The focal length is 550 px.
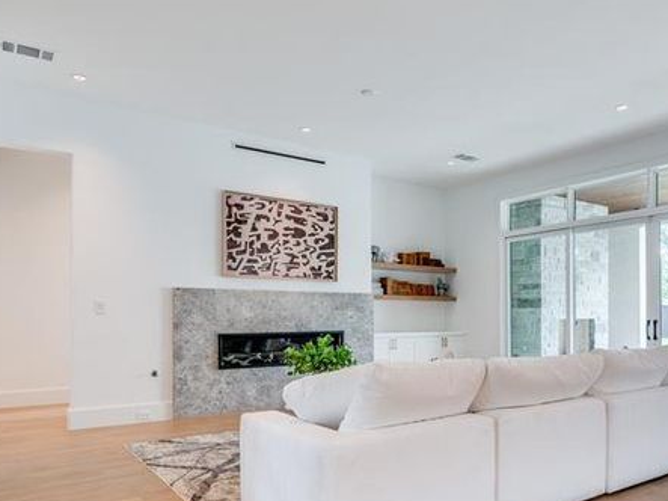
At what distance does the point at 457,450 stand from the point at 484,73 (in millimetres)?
3396

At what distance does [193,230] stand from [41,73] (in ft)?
5.93

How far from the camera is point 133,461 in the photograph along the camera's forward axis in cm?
405

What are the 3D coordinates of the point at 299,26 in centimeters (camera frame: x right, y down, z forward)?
(-19, -151, 412)

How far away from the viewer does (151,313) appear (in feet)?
19.2

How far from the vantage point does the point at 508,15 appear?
3.76 metres

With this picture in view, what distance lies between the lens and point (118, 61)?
488 cm

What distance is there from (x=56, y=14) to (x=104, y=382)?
3108mm

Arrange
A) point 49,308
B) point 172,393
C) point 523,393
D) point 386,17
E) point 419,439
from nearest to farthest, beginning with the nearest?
point 419,439
point 523,393
point 386,17
point 172,393
point 49,308

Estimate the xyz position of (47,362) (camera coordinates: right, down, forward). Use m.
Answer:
(-3.24, 1.35, 6.83)

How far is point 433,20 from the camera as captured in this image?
3.89 m

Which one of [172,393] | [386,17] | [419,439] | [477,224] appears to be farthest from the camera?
[477,224]

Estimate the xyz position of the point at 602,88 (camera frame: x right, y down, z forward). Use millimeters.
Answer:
(2367, -1404, 4754)

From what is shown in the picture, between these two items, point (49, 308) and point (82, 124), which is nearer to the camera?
point (82, 124)

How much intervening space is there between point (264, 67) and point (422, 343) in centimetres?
447

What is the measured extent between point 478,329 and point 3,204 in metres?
6.05

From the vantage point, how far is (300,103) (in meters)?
5.53

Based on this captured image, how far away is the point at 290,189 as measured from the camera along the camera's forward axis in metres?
6.79

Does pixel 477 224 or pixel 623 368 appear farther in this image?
pixel 477 224

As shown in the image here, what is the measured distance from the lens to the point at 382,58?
4.50 metres

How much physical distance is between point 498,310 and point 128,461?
5.24 meters

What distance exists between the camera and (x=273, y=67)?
4787 millimetres

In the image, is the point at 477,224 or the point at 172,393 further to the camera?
the point at 477,224
